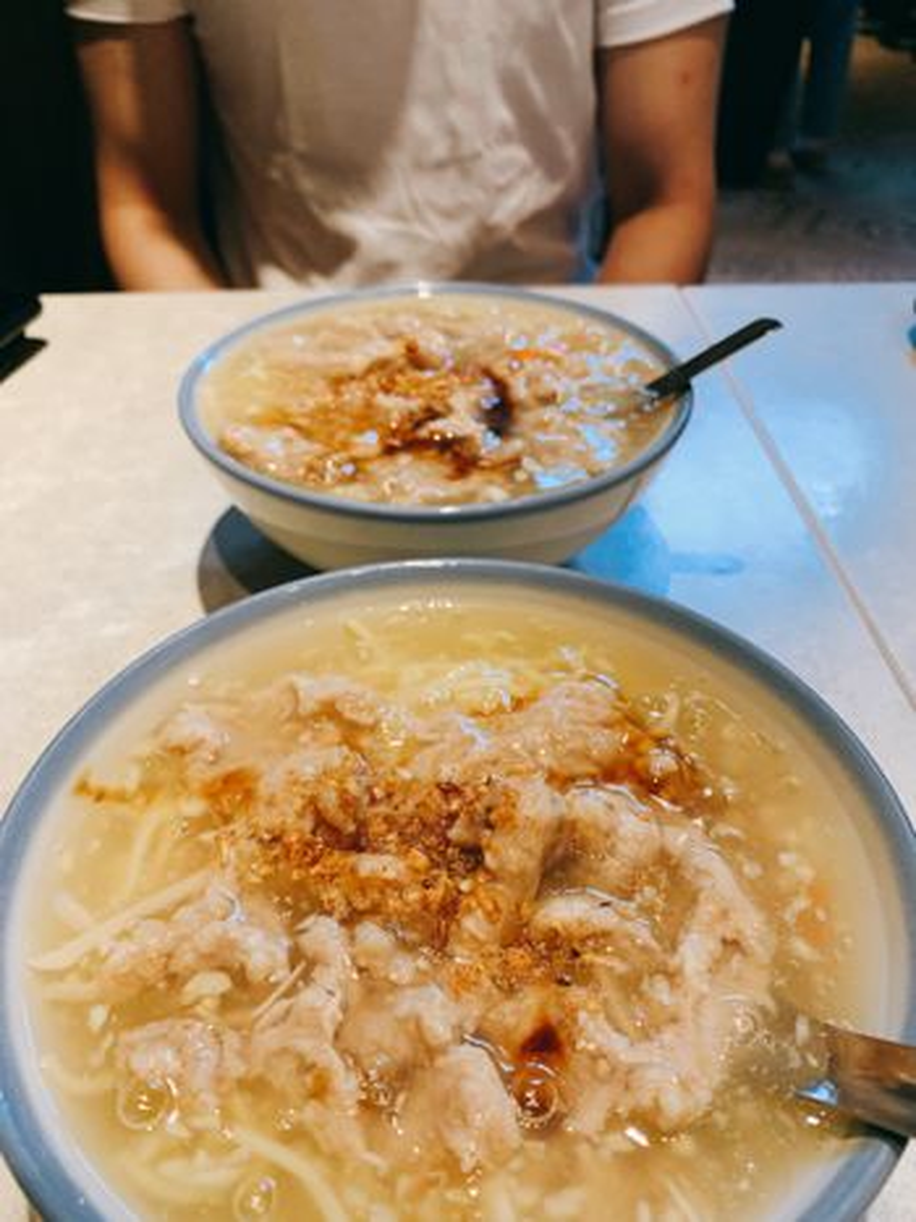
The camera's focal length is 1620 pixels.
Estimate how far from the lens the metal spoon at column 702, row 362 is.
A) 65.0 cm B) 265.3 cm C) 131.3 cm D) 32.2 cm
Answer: A
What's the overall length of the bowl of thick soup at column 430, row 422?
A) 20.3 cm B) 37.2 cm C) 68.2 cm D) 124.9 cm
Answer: A
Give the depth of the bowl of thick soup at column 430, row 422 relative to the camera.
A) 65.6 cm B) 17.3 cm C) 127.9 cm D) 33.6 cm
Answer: A
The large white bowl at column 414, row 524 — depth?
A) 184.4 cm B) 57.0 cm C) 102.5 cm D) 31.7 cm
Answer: B
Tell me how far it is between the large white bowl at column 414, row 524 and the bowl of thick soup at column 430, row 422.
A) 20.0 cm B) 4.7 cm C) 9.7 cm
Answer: C
